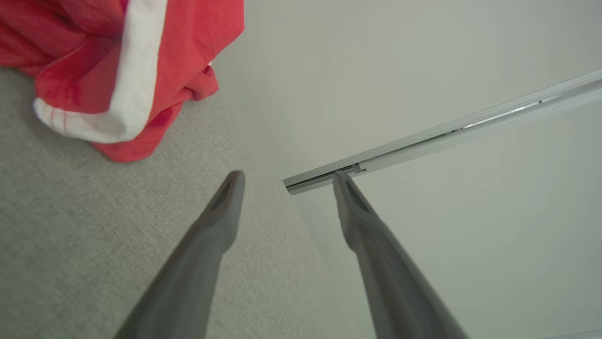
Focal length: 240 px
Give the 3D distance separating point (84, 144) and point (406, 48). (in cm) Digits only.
66.3

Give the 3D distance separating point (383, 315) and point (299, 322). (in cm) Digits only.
30.2

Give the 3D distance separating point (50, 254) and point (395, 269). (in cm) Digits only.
16.6

